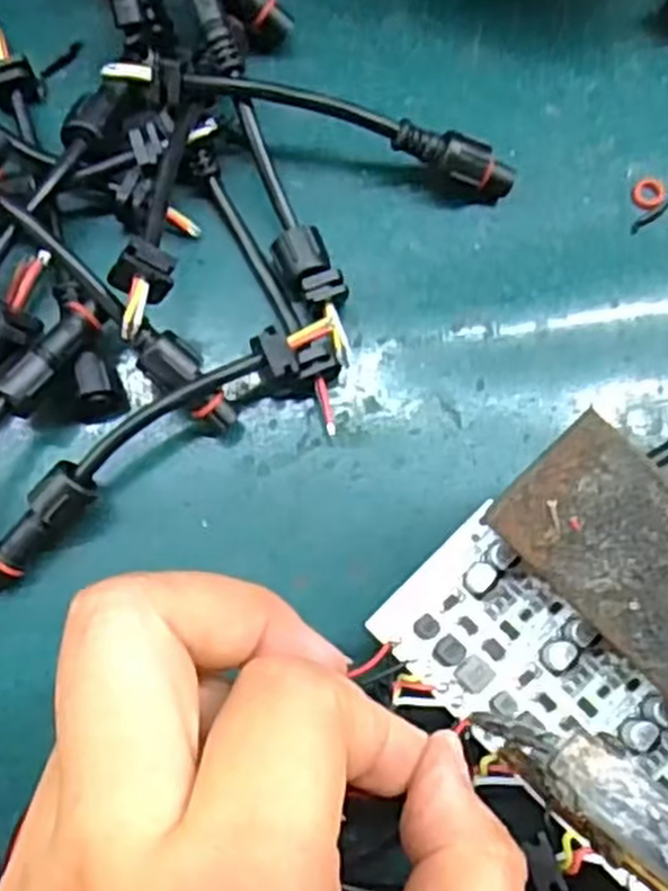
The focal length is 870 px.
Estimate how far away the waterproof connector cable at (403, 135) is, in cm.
22.0
